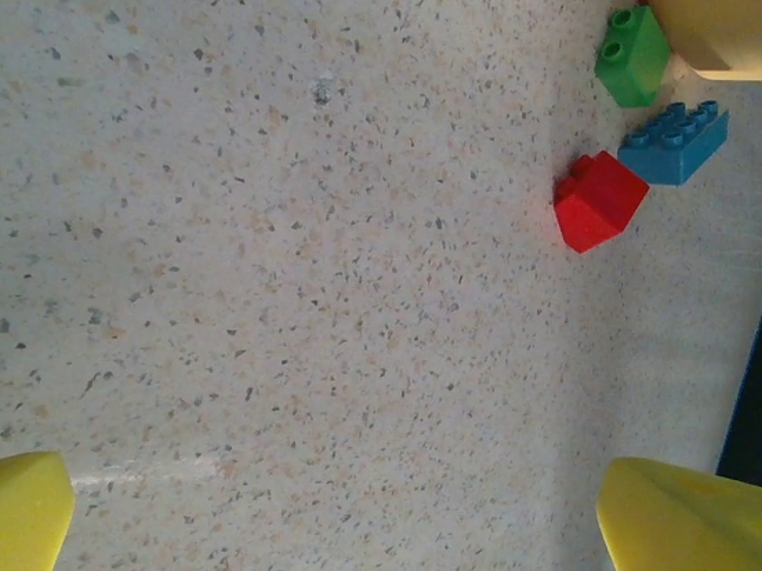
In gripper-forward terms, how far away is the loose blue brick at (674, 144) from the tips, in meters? About 0.207 m along the axis.
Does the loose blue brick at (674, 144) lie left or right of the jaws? right
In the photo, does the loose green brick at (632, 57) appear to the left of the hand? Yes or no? no
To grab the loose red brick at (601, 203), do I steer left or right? Right, I think.
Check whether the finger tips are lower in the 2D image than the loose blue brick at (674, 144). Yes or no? Yes.
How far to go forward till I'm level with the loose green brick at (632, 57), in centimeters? That'd be 20.3 cm.
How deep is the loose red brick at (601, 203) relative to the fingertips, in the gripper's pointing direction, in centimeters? Roughly 17.0 cm.
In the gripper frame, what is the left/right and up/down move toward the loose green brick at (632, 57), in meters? Shift 0.137 m right and 0.055 m up.
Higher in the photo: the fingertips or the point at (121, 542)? The fingertips are higher in the photo.
